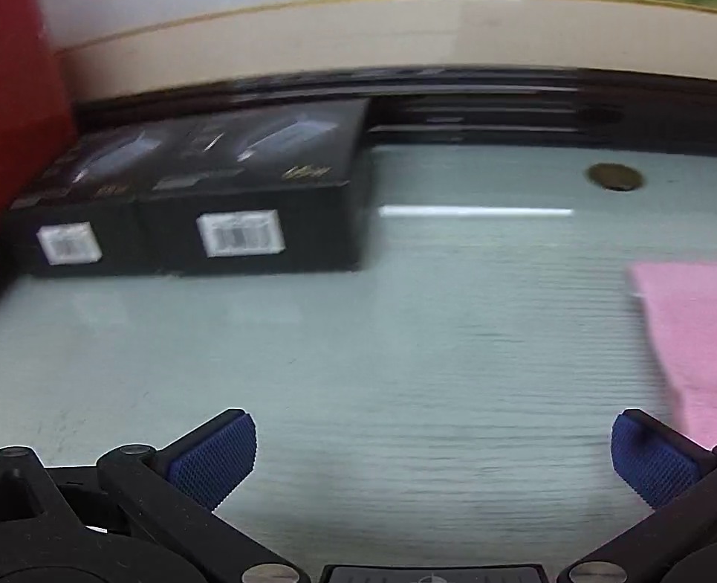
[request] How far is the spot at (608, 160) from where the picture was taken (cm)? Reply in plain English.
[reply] About 30.6 cm from the camera.
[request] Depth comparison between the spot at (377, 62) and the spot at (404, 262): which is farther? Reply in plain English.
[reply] The spot at (377, 62), by depth.
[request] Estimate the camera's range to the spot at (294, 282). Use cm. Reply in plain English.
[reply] That's 25.2 cm.
